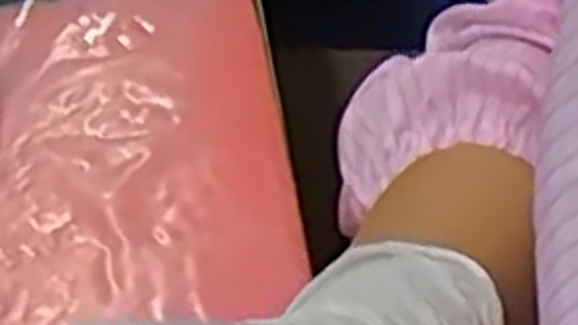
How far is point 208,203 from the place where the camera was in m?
0.395

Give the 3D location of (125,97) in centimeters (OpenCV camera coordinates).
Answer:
(-5.9, -2.3, 43.5)

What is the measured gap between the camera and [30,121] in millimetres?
428

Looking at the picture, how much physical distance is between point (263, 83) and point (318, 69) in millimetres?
276

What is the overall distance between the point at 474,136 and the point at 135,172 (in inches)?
5.27

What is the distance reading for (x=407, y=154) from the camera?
33.9 cm

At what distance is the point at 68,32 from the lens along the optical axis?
18.08 inches

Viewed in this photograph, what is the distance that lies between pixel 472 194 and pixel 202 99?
15.8 cm

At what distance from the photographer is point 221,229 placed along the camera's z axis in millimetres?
390

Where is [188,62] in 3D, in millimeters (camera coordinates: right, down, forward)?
(-37, -37, 448)

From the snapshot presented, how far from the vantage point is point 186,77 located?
1.455 ft

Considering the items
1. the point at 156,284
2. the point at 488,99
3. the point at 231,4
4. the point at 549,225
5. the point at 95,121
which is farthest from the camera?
the point at 231,4

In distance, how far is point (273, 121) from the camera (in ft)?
1.406

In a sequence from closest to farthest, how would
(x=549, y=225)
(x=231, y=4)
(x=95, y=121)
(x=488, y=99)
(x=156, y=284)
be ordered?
(x=549, y=225) < (x=488, y=99) < (x=156, y=284) < (x=95, y=121) < (x=231, y=4)

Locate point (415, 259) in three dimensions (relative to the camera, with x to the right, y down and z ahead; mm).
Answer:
(27, 21, 261)

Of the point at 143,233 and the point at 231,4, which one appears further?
the point at 231,4

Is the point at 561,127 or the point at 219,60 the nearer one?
the point at 561,127

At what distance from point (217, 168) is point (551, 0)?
0.425 feet

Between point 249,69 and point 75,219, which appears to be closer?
point 75,219

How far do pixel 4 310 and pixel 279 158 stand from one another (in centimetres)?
10.5

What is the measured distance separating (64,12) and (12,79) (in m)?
0.042

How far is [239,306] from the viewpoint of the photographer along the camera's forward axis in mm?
377

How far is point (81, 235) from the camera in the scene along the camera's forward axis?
0.390 m
